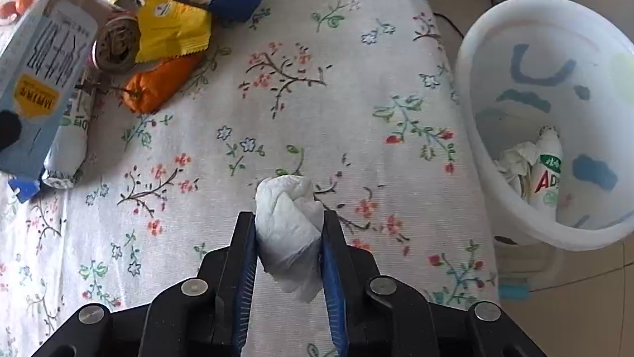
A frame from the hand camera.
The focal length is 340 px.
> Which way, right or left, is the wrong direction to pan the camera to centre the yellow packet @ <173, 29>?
Right
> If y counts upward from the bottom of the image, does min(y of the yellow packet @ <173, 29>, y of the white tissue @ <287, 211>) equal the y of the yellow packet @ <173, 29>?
No
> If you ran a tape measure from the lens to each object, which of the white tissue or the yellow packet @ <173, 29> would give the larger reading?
The yellow packet
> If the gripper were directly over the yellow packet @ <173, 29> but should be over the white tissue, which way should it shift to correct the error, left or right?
Right
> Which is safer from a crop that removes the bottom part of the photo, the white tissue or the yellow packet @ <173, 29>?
The yellow packet
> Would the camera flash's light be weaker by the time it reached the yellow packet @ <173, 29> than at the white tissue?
Yes
